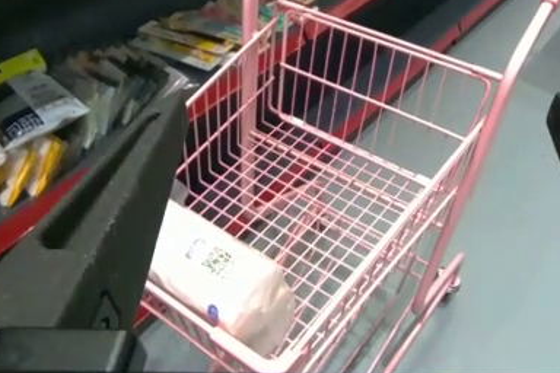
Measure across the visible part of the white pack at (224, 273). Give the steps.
True span ≈ 7.4 cm
Endpoints: (198, 313), (244, 244)
Span in the image = √((244 - 198)² + (313 - 244)²) = 83 px
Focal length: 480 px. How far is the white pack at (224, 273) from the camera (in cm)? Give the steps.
Depth = focal length · true span / span in the image = 480 · 7.4 / 83 = 42.8 cm
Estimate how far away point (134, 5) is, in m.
1.130
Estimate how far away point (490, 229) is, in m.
1.372
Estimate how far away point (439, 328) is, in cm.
117.3
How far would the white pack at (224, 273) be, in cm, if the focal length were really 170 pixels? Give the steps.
Depth = focal length · true span / span in the image = 170 · 7.4 / 83 = 15.2 cm
